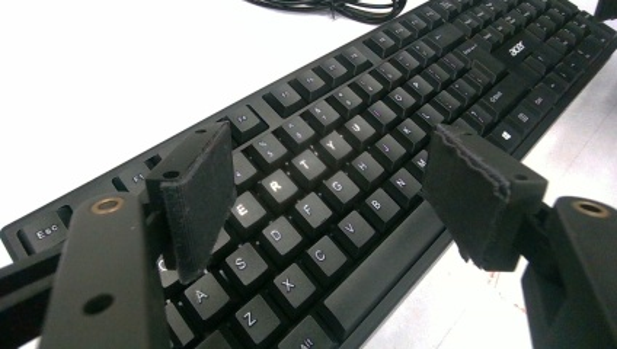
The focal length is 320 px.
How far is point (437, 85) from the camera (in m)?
0.20
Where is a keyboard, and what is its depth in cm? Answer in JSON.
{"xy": [332, 239], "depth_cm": 14.2}
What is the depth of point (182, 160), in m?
0.08
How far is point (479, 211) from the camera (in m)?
0.08
